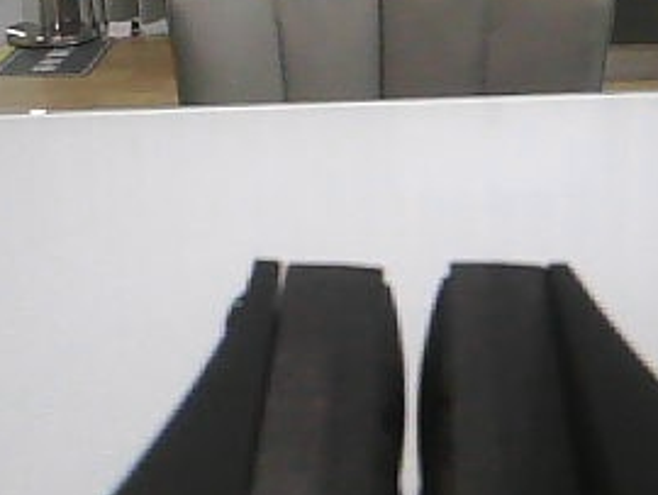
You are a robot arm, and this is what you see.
Depth-wise, of point [183, 23] and point [634, 398], the nearer is point [634, 398].
The additional distance from the camera to point [491, 40], beyond point [347, 171], is 0.55 metres.
Point [347, 171] and point [634, 398] sit about 0.67 metres from each other.
The estimated depth of point [337, 145] from the camera is 0.81 metres.
The depth of point [176, 457] is 0.09 metres.
Point [176, 457] and point [183, 23] are 1.18 metres apart.
The camera sees point [257, 167] at a depth of 0.78 metres.
